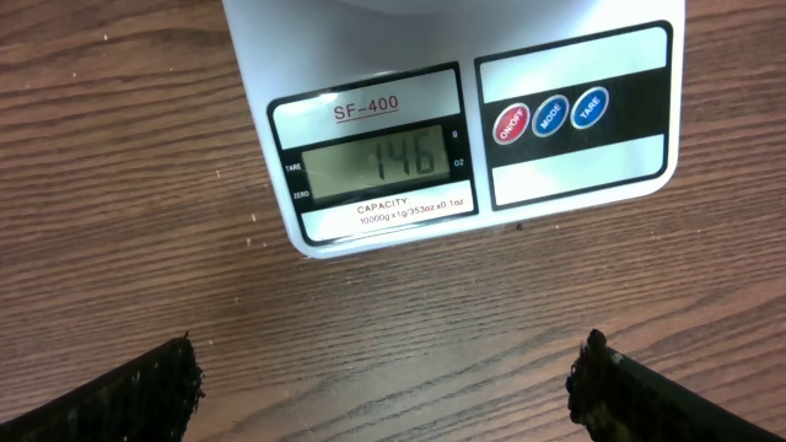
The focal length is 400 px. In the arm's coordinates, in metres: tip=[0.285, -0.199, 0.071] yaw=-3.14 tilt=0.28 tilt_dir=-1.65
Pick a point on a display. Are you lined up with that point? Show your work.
Display: pixel (397, 158)
Where the gripper would land: (387, 266)
Offset right in the image ≈ 0.003 m
Offset up in the image ≈ 0.047 m
Image right, in the arm's axes = (cos(yaw), sin(yaw)) = (cos(-3.14), sin(-3.14)) = (-1.000, -0.002)
Image up, in the arm's axes = (-sin(yaw), cos(yaw)) = (0.002, -1.000)
Move = offset right · image right + offset up · image up = 0.003 · (-1.000, -0.002) + 0.047 · (0.002, -1.000) = (-0.003, -0.047) m
Target = tip + move = (0.285, -0.199) + (-0.003, -0.047) = (0.282, -0.246) m
Distance to move = √((-0.003)² + (-0.047)²) = 0.047 m
Lined up (within 0.02 m)? 0.047 ≥ 0.02, so no
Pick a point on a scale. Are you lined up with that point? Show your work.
Scale: pixel (459, 116)
Where the gripper would land: (387, 266)
Offset right in the image ≈ 0.025 m
Offset up in the image ≈ 0.063 m
Image right, in the arm's axes = (cos(yaw), sin(yaw)) = (cos(-3.14), sin(-3.14)) = (-1.000, -0.002)
Image up, in the arm's axes = (-sin(yaw), cos(yaw)) = (0.002, -1.000)
Move = offset right · image right + offset up · image up = 0.025 · (-1.000, -0.002) + 0.063 · (0.002, -1.000) = (-0.025, -0.063) m
Target = tip + move = (0.285, -0.199) + (-0.025, -0.063) = (0.260, -0.262) m
Distance to move = √((-0.025)² + (-0.063)²) = 0.068 m
Lined up (within 0.02 m)? 0.068 ≥ 0.02, so no
